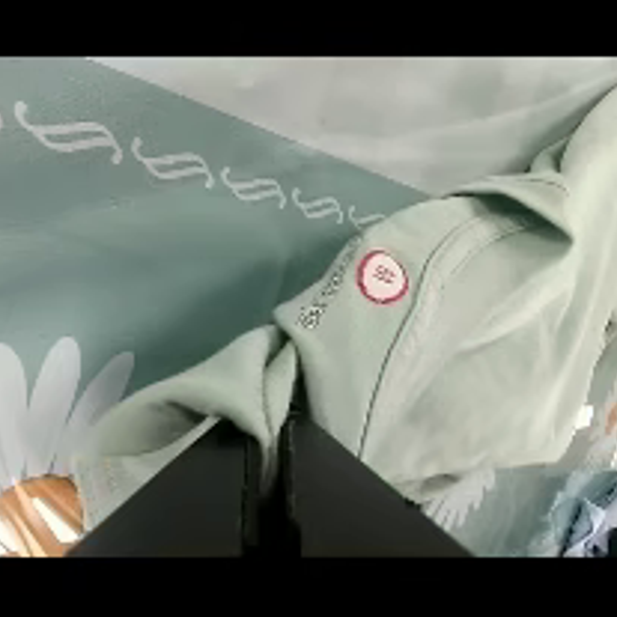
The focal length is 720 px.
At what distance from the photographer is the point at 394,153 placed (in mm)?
293

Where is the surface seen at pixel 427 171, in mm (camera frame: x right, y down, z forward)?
(52, -60, 315)

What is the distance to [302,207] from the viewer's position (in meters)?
0.26

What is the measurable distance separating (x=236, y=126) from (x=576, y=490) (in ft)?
1.92

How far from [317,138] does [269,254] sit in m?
0.04

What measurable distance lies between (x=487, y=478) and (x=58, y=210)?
15.17 inches

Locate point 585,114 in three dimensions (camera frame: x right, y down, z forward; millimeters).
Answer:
(161, -113, 425)

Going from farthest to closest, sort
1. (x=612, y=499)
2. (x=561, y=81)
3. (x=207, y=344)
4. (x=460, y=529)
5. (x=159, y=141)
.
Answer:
(x=612, y=499), (x=460, y=529), (x=561, y=81), (x=207, y=344), (x=159, y=141)

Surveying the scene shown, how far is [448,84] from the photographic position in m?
0.31

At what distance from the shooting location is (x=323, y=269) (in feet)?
0.92

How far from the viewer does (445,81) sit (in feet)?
1.00

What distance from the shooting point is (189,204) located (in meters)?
0.22

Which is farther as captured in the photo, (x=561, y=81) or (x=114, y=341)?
(x=561, y=81)

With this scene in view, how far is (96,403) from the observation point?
0.704 ft

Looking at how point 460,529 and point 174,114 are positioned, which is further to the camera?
point 460,529

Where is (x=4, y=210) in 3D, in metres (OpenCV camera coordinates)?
(-0.075, -0.024, 0.174)

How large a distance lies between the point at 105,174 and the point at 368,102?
0.12m

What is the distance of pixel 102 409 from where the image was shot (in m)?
0.22

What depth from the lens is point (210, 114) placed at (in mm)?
214

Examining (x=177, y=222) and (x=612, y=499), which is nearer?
(x=177, y=222)

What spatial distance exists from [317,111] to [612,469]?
662mm

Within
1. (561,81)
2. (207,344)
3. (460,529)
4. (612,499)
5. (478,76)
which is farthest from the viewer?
(612,499)

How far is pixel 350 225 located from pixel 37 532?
15.8cm
